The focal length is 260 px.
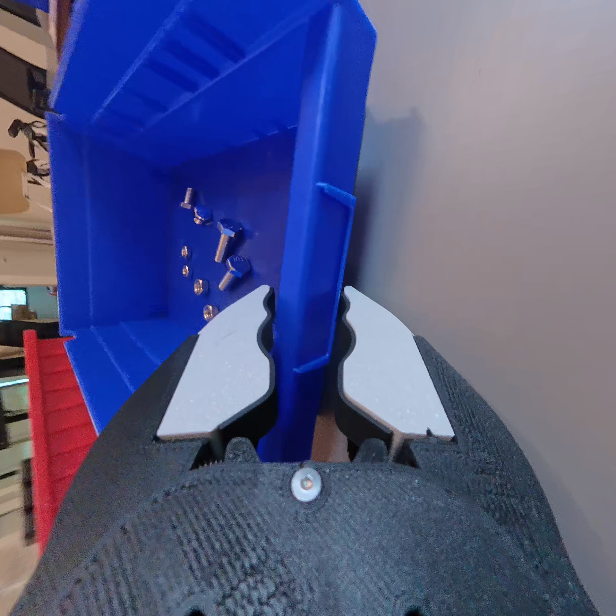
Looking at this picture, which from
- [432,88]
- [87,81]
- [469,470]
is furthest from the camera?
[87,81]

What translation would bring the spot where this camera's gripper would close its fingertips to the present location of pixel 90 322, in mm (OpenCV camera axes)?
(-240, 25, 142)

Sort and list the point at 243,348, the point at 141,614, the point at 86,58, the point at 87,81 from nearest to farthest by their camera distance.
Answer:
the point at 141,614 → the point at 243,348 → the point at 86,58 → the point at 87,81

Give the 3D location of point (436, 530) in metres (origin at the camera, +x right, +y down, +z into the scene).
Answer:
(0.022, 0.038, 0.044)

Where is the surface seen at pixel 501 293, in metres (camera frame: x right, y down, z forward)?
(0.077, -0.006, 0.103)

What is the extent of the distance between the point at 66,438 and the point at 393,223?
0.49 metres

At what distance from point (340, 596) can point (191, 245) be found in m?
0.29

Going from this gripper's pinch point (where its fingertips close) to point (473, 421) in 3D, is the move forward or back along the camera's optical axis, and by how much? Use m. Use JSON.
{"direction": "back", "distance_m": 0.079}

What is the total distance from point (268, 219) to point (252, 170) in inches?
1.72

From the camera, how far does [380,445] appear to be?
0.196 feet

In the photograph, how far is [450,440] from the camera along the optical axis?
0.203 ft

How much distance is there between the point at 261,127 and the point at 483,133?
0.13 metres

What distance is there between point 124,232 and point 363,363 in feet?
1.05

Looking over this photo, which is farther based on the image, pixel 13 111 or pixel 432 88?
pixel 13 111

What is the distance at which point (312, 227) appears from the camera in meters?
0.10

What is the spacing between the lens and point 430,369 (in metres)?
0.08

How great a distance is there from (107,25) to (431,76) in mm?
149

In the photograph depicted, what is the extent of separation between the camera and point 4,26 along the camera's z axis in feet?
8.14

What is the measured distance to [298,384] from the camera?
0.387ft

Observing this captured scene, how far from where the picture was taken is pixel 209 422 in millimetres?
65

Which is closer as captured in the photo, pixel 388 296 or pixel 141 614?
pixel 141 614

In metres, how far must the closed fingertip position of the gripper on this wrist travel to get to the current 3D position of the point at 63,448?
0.44

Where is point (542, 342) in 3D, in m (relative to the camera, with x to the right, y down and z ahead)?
(0.087, 0.013, 0.096)

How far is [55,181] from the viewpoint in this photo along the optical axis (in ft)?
0.80

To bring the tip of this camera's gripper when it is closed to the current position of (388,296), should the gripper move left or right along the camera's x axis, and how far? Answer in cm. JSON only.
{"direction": "right", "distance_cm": 4.2}

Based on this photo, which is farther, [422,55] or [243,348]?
[422,55]

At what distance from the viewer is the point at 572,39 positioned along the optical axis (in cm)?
8.6
